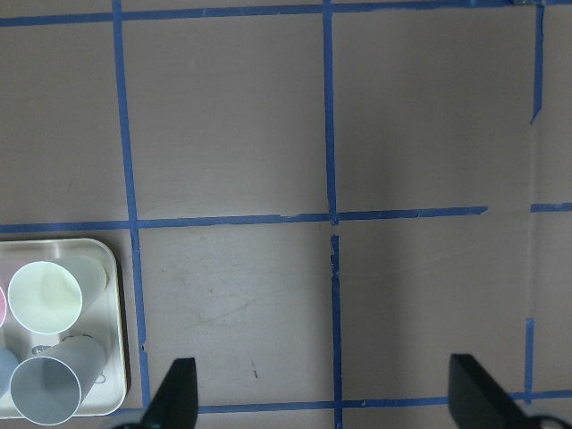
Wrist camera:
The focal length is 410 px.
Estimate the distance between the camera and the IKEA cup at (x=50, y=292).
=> 0.477 m
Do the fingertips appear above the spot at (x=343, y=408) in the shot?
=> yes
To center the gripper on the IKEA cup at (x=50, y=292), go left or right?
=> left
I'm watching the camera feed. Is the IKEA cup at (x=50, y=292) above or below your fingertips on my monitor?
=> above
